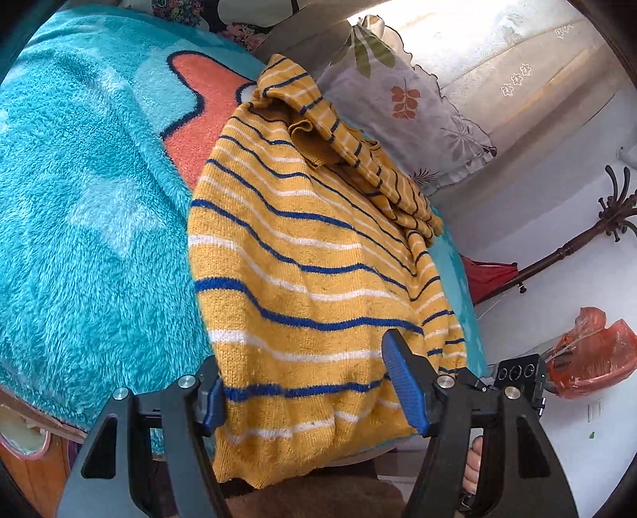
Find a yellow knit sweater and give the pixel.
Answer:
(303, 279)

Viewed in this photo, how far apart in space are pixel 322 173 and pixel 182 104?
15.6cm

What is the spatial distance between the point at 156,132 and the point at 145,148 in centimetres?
2.4

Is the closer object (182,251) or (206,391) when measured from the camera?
(206,391)

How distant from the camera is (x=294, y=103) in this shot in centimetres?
20.3

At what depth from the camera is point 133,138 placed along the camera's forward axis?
10.4cm

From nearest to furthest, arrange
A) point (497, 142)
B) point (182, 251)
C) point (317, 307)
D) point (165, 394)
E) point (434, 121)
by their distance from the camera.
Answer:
point (165, 394), point (182, 251), point (317, 307), point (434, 121), point (497, 142)

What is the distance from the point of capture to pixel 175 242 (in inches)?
4.10

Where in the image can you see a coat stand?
[573, 247]

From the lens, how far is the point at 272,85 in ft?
0.644

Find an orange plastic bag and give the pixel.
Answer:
(589, 351)

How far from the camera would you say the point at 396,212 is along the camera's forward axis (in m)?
0.315

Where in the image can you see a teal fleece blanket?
[80, 223]

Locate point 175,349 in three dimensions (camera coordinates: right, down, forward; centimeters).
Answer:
(-5.8, 3.3, 8.5)

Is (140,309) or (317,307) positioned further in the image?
(317,307)

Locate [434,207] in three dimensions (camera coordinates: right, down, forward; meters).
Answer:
(0.361, -0.186, 0.675)

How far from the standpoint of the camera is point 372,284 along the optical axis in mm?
163

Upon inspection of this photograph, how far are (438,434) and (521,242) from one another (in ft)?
3.449

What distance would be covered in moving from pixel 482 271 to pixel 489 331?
0.778 feet

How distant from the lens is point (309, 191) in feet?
0.575

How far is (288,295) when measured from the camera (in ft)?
0.416
